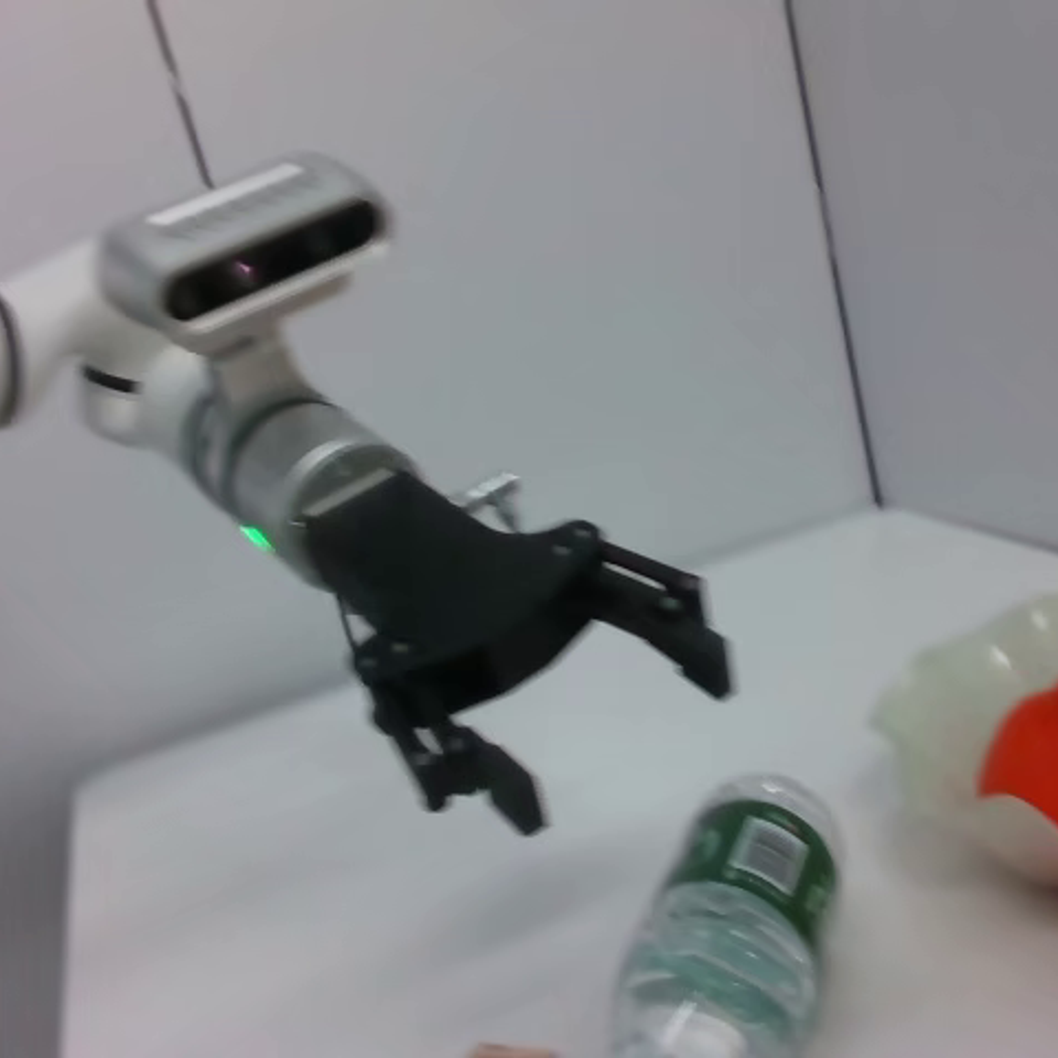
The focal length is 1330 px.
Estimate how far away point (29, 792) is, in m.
0.87
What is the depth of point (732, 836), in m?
0.47
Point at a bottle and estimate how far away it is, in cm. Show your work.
Location: (717, 981)
Edge pixels: (651, 909), (820, 937)
Apparent size = √((820 − 651)² + (937 − 909)²) = 171 px
True size ≈ 5.6 cm
Depth = focal length × true size / apparent size = 1330 × 5.6 / 171 = 43.6 cm
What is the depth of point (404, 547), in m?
0.44
